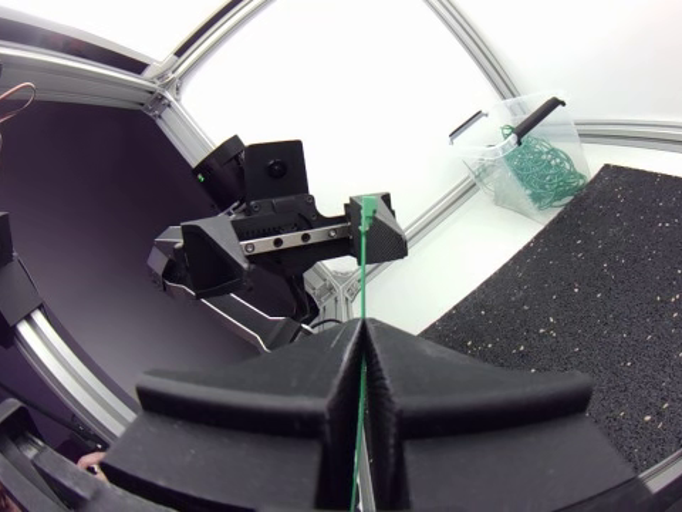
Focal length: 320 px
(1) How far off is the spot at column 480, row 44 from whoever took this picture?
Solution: The scene depth at the spot at column 480, row 44 is 0.656 m.
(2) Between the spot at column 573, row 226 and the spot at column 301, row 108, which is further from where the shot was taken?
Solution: As for the spot at column 301, row 108 and the spot at column 573, row 226, the farther away is the spot at column 301, row 108.
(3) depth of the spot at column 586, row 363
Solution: Seen from the camera, the spot at column 586, row 363 lies at a depth of 0.245 m.
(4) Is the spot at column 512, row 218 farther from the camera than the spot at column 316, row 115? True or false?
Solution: false
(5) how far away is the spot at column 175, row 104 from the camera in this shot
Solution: Looking through the camera, the spot at column 175, row 104 is about 0.693 m away.
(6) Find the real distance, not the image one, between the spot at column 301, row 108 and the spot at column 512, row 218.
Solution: The 3D distance between the spot at column 301, row 108 and the spot at column 512, row 218 comes to 0.560 m.
